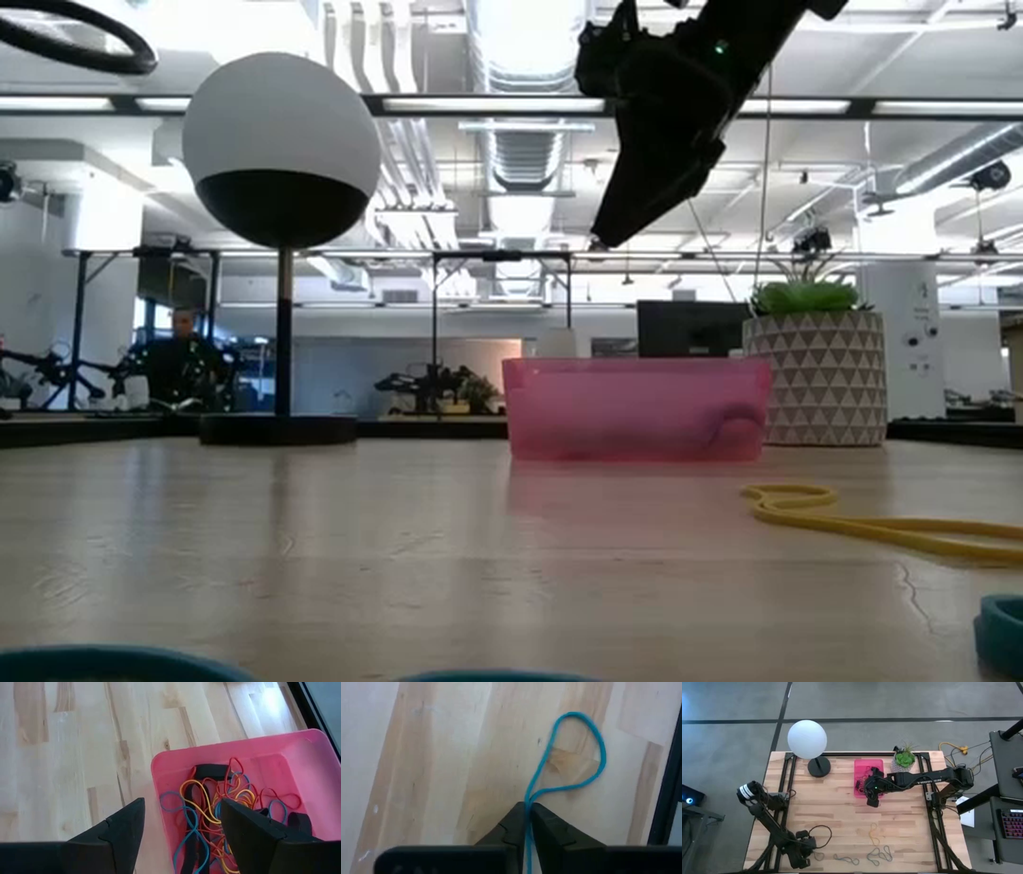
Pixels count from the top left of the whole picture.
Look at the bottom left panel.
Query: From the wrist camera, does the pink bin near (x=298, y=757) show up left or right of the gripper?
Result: right
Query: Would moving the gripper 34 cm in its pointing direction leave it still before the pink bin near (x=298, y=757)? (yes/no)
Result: No.
